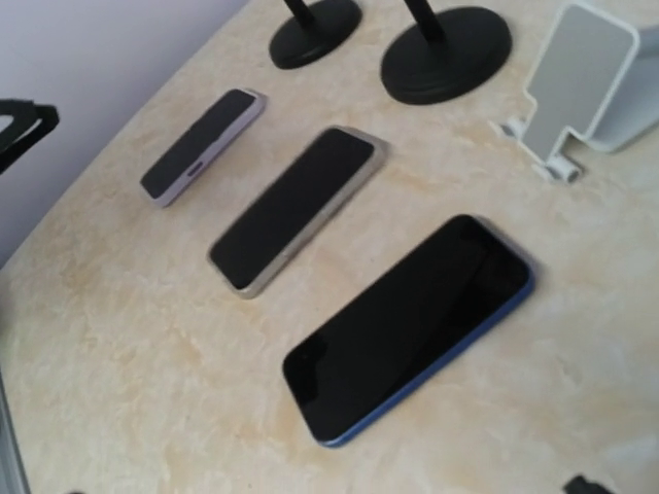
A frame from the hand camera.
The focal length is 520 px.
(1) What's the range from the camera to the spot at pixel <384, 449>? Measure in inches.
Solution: approximately 10.1in
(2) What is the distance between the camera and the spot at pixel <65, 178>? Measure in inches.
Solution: approximately 28.8in
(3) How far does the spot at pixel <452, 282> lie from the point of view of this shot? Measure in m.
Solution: approximately 0.283m
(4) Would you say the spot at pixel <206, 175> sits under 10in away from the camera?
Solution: nope
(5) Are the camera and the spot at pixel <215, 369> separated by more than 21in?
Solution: nope
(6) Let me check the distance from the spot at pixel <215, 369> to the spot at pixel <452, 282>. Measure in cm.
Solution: approximately 17.1cm
